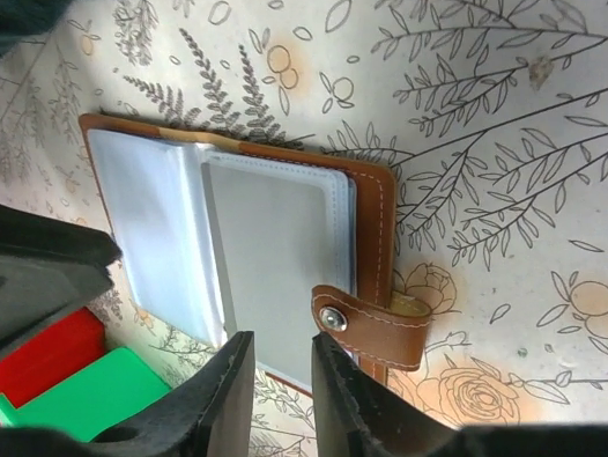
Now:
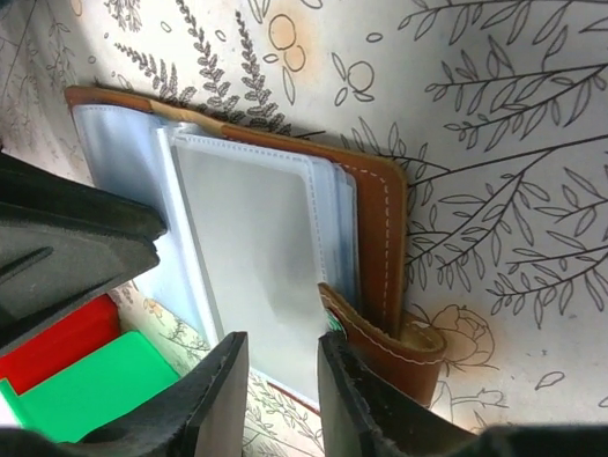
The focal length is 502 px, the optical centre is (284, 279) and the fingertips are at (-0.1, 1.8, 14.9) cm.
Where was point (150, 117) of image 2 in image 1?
[158, 139]
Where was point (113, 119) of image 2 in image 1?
[120, 144]
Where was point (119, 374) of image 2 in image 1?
[110, 386]
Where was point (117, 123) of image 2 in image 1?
[124, 147]
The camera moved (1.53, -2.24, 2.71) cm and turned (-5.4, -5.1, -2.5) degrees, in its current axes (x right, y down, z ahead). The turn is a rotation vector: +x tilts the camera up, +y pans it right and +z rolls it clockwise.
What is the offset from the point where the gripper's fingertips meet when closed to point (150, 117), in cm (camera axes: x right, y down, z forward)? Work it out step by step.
Same point in image 1: (158, 139)
Lens distortion: small
Without the rotation = (158, 139) rotated by (5.4, 5.1, 2.5) degrees = (209, 85)
Parallax in x = 209 − 150 = 59 px
Pixels from centre = 209 − 284 = -75 px
Depth = (focal length × move right − pixels from centre × move ahead) / parallax = (502 × 1.53 − (-75) × 2.71) / 59 = (768.06 − (-203.25)) / 59 = 971.31 / 59 = 16.5 cm
Right of the camera = (x − centre x) × depth / focal length = (150 − 284) × 16.5 / 502 = -4.4 cm
Down from the camera = (y − centre y) × depth / focal length = (117 − 279) × 16.5 / 502 = -5.3 cm
Offset = (right, down, depth) − fingertips = (-4.4, -5.3, 16.5) − (-0.1, 1.8, 14.9) = (-4.3, -7.1, 1.6) cm
Between the fingers? no
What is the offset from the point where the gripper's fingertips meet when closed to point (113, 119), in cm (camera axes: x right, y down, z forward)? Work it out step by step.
Same point in image 1: (120, 144)
Lens distortion: small
Without the rotation = (120, 144) rotated by (5.4, 5.1, 2.5) degrees = (171, 90)
Parallax in x = 171 − 113 = 58 px
Pixels from centre = 171 − 284 = -113 px
Depth = (focal length × move right − pixels from centre × move ahead) / parallax = (502 × 1.53 − (-113) × 2.71) / 58 = (768.06 − (-306.23)) / 58 = 1074.29 / 58 = 18.5 cm
Right of the camera = (x − centre x) × depth / focal length = (113 − 284) × 18.5 / 502 = -6.3 cm
Down from the camera = (y − centre y) × depth / focal length = (119 − 279) × 18.5 / 502 = -5.9 cm
Offset = (right, down, depth) − fingertips = (-6.3, -5.9, 18.5) − (-0.1, 1.8, 14.9) = (-6.2, -7.7, 3.6) cm
Between the fingers? no
